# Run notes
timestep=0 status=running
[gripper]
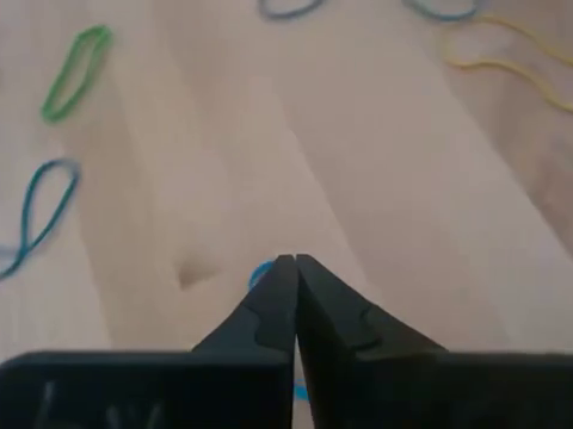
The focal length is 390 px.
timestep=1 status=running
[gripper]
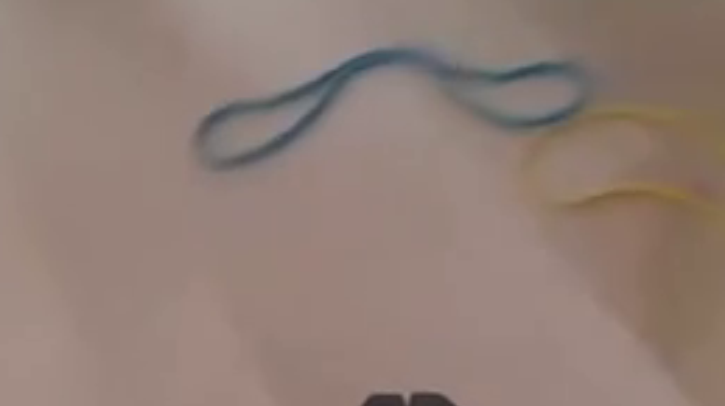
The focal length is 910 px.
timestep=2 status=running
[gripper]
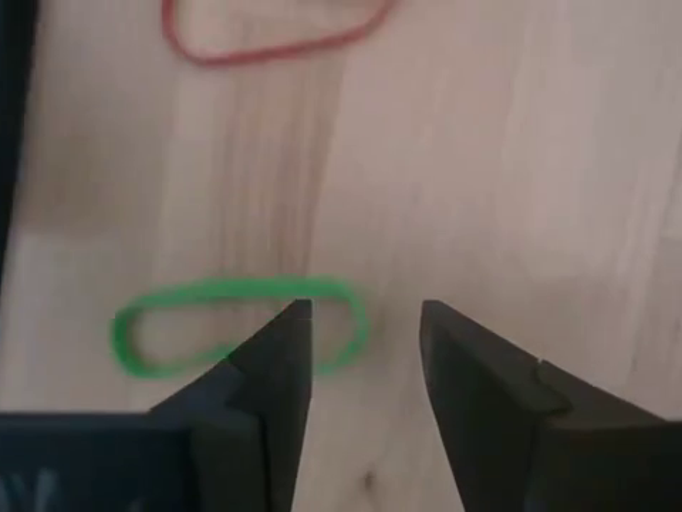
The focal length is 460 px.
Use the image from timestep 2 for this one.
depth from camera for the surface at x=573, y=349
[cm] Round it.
13 centimetres
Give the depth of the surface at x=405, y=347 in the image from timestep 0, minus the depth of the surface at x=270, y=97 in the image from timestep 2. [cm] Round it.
-6 centimetres
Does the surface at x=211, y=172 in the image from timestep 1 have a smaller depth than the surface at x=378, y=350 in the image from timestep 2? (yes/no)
no
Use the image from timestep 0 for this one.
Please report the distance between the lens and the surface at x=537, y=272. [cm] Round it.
19 centimetres
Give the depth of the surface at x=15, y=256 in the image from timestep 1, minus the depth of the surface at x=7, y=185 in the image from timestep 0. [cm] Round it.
9 centimetres
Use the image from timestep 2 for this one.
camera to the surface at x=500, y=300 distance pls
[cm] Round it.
13 centimetres
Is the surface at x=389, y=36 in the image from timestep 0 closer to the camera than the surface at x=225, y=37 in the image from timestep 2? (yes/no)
no
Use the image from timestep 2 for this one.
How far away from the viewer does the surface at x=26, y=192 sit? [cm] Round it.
13 centimetres
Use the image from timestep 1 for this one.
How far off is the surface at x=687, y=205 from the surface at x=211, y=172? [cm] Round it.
16 centimetres
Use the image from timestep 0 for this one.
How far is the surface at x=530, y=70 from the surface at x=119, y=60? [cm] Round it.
26 centimetres
